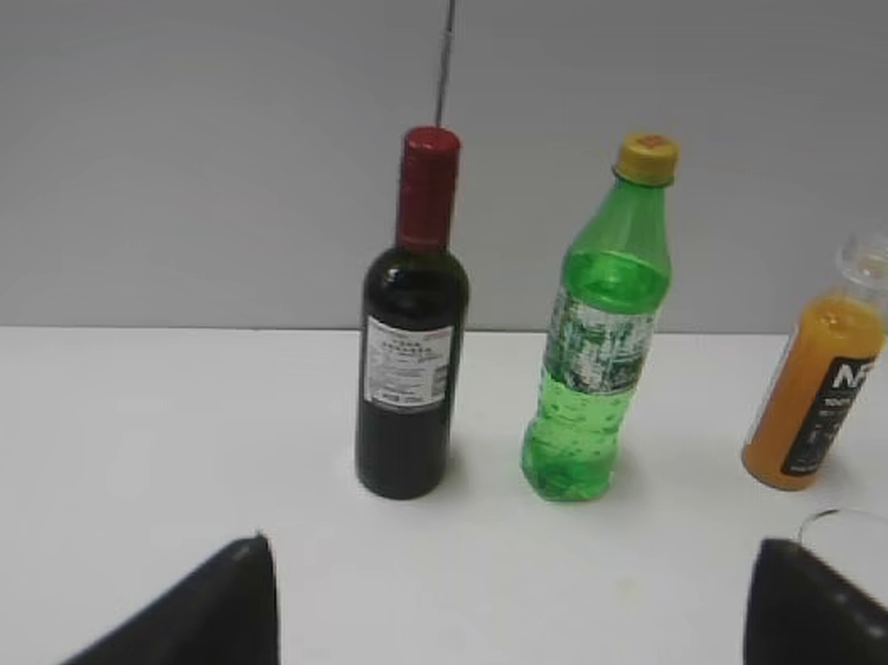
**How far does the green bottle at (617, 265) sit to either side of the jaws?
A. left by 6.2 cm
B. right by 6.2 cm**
B

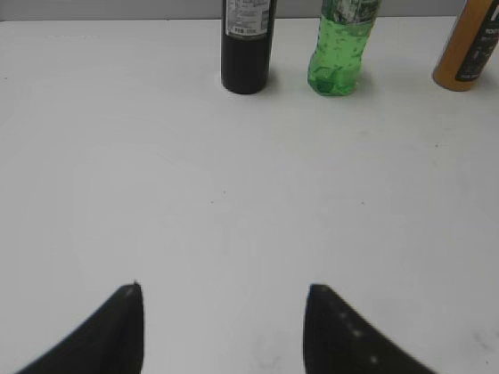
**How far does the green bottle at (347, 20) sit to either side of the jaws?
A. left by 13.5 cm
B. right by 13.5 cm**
B

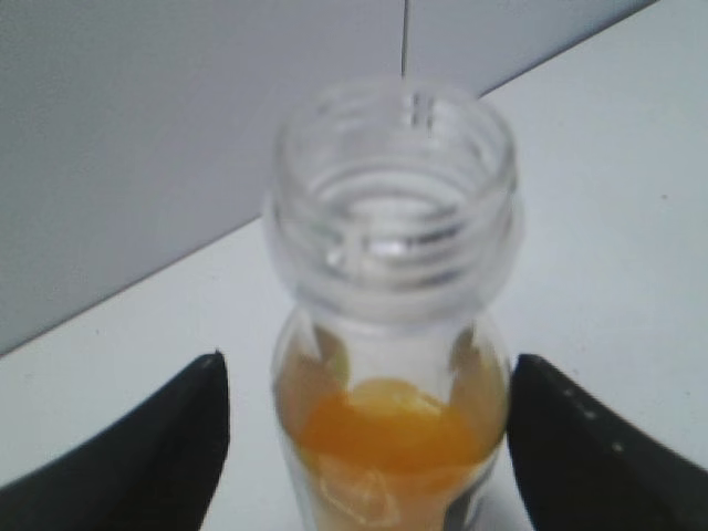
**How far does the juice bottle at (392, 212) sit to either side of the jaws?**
Right by 1.9 cm

